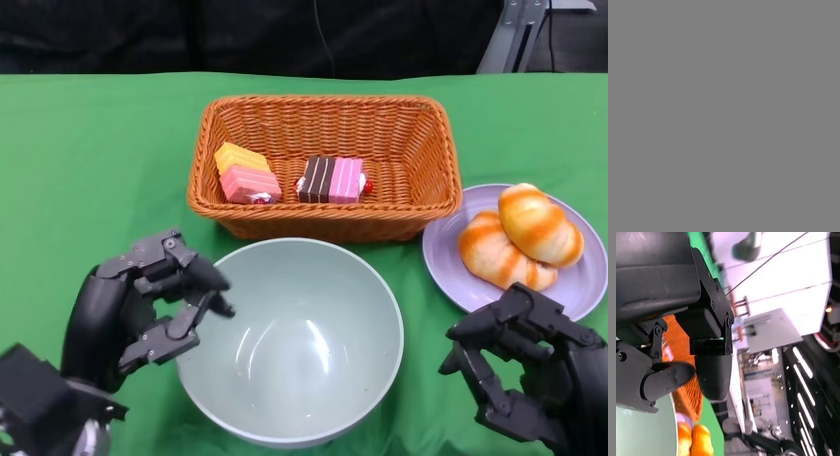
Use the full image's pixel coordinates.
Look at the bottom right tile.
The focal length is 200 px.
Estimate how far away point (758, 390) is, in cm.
587.4
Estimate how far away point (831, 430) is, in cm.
546.2
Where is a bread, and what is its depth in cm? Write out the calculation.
Location: (694, 448)
Opposite edges: (690, 448), (713, 451)
Apparent size = sqrt((713 - 690)^2 + (451 - 448)^2) = 23 px
Actual size: about 5.1 cm
Depth = focal length * actual size / apparent size = 200 * 5.1 / 23 = 44.3 cm
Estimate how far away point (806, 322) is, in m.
2.385
